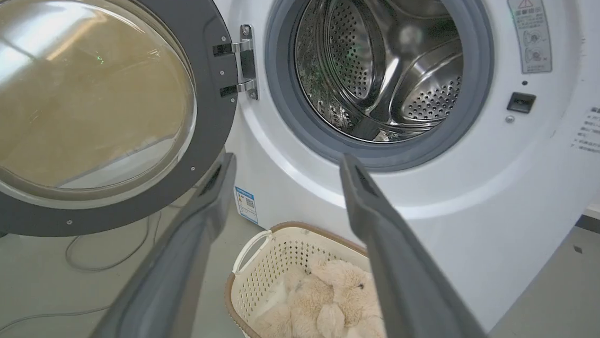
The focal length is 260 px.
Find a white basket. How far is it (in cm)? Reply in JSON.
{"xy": [294, 240], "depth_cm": 59.7}
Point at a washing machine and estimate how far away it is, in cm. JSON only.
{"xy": [425, 64], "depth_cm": 66.0}
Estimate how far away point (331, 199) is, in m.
0.52
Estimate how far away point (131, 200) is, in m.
0.45
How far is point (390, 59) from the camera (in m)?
0.71
